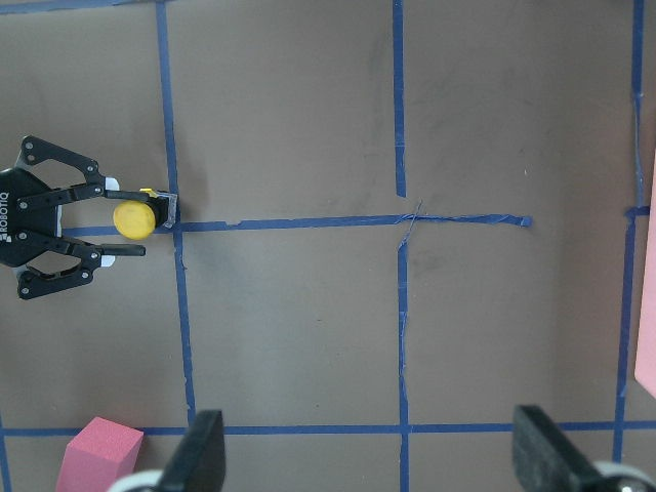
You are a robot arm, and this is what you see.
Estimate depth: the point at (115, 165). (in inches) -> 20.1 inches
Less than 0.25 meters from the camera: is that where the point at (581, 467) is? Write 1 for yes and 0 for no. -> 1
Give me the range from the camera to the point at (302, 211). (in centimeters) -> 50.8 centimeters
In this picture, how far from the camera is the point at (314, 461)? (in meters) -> 0.549 meters
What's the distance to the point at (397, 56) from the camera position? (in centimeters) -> 48.1 centimeters
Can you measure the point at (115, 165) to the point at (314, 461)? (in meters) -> 0.399 meters
